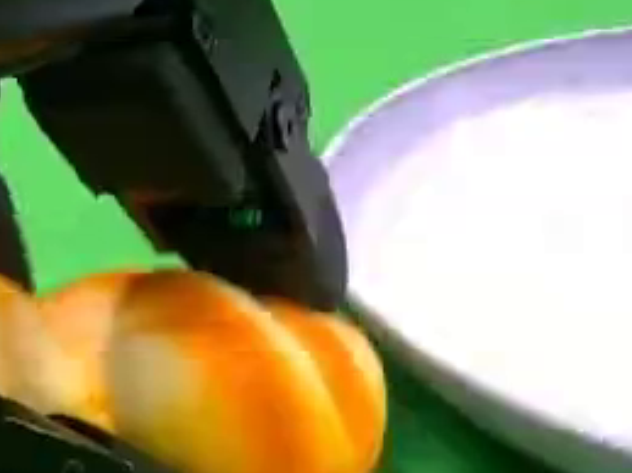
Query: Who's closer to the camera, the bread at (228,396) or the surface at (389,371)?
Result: the bread at (228,396)
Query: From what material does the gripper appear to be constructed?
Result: The gripper appears to be made of hard plastic or metal.
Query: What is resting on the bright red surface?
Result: The surface is green, not red.
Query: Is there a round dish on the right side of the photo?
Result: Yes, a round dish is visible on the right side.
